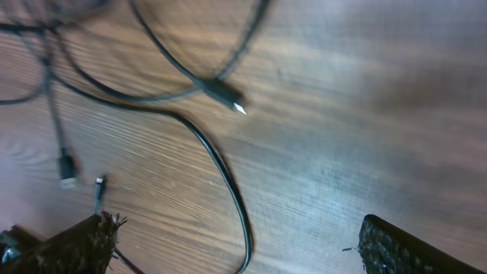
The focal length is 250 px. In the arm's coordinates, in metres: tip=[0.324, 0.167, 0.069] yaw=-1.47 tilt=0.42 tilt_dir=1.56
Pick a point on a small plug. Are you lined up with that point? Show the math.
Small plug: at (218, 90)
Spot straight below the gripper: (291, 147)
Offset right in the image ≈ -0.052 m
Offset up in the image ≈ 0.033 m
Image right, in the arm's axes = (cos(yaw), sin(yaw)) = (cos(-1.47), sin(-1.47)) = (0.101, -0.995)
Image up, in the arm's axes = (-sin(yaw), cos(yaw)) = (0.995, 0.101)
Move = offset right × image right + offset up × image up = -0.052 × (0.101, -0.995) + 0.033 × (0.995, 0.101) = (0.028, 0.055) m
Target = tip + move = (0.324, 0.167) + (0.028, 0.055) = (0.352, 0.222) m
Length of the move = √(0.028² + 0.055²) = 0.062 m
Lined up (within 0.02 m)? 0.062 ≥ 0.02, so no
